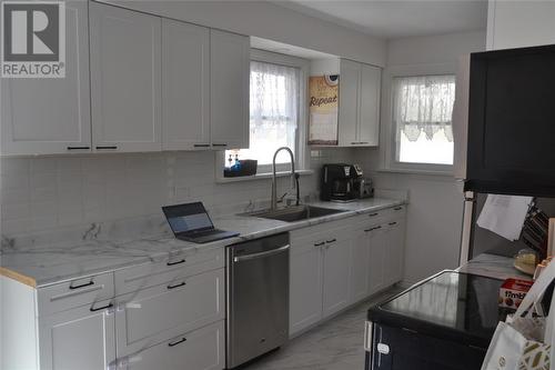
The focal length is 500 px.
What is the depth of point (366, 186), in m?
5.000
